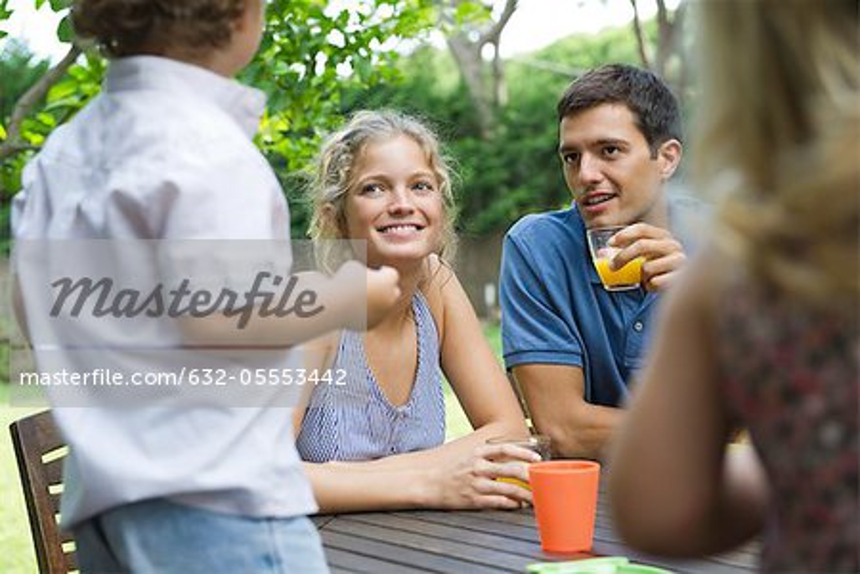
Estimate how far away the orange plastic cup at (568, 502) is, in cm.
167.6
